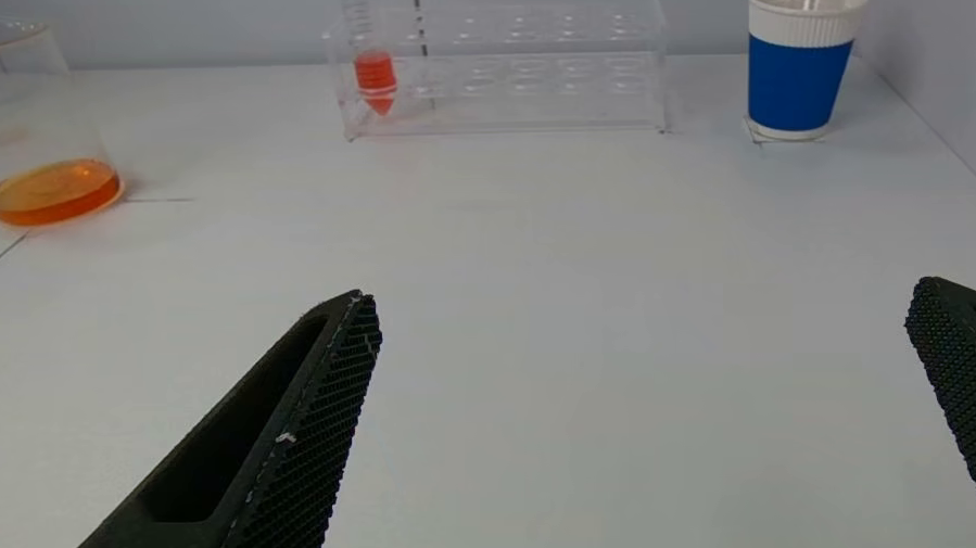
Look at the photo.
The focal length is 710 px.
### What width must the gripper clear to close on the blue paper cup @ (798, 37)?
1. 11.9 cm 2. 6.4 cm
2

